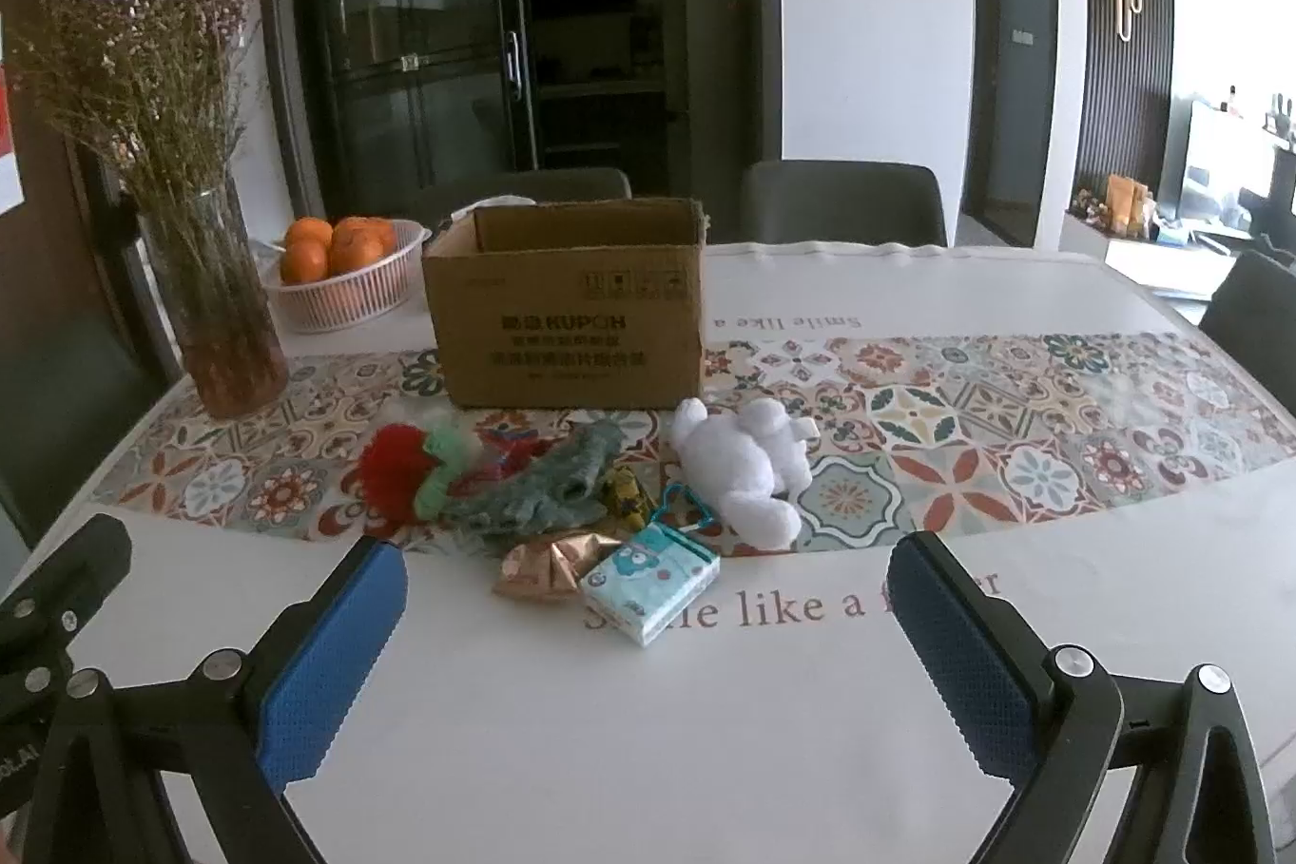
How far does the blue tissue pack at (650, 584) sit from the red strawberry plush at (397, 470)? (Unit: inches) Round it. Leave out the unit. 8
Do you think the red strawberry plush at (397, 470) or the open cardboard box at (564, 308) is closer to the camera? red strawberry plush
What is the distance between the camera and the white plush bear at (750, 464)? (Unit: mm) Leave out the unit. 380
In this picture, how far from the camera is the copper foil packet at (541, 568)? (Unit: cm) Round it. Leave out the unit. 34
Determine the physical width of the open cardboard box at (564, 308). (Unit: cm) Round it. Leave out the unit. 23
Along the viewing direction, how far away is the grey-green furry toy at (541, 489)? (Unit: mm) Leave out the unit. 344
